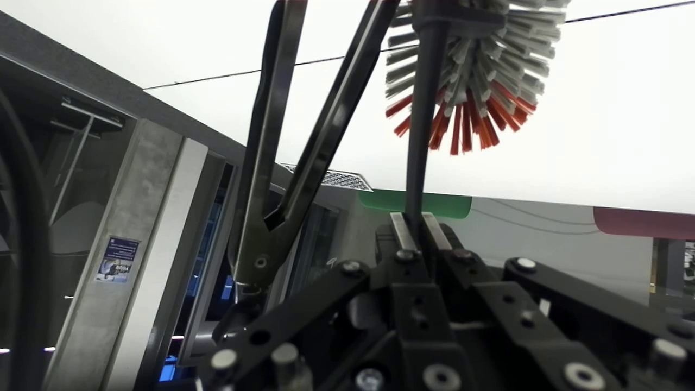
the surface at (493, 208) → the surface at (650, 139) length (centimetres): 133
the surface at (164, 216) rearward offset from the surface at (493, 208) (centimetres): 210
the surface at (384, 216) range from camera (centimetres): 209
